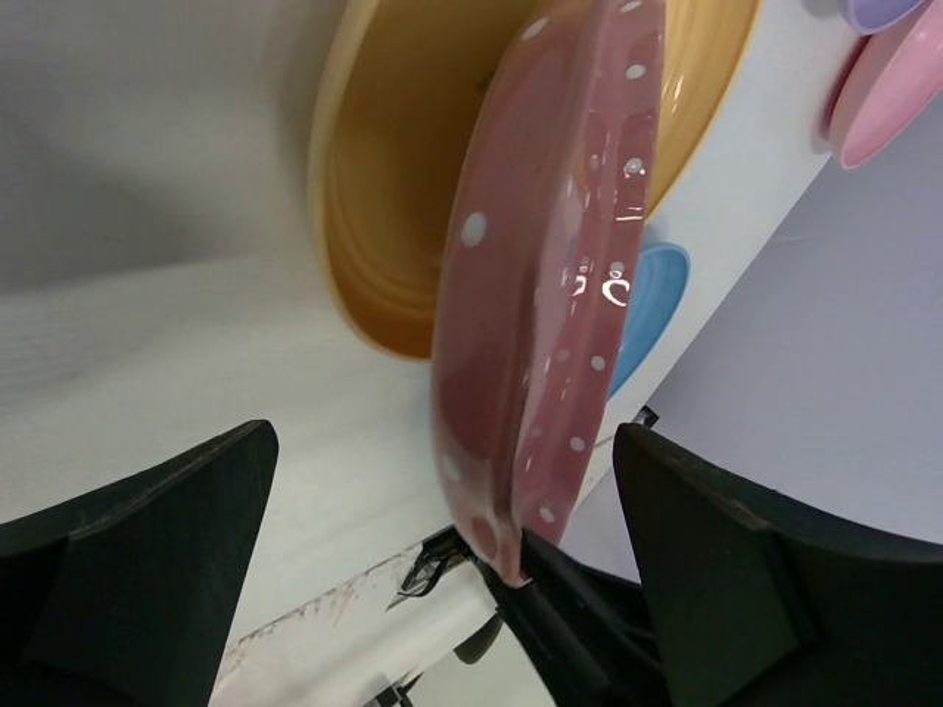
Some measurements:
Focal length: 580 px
Query: If a marble started at the blue plate @ (669, 258) and rolled straight toward the right edge of the photo, would it cross the photo's centre line?
Result: No
Query: Which side, left or right, should the arm veer to deliberately nudge the blue plate @ (669, 258)?
Result: Right
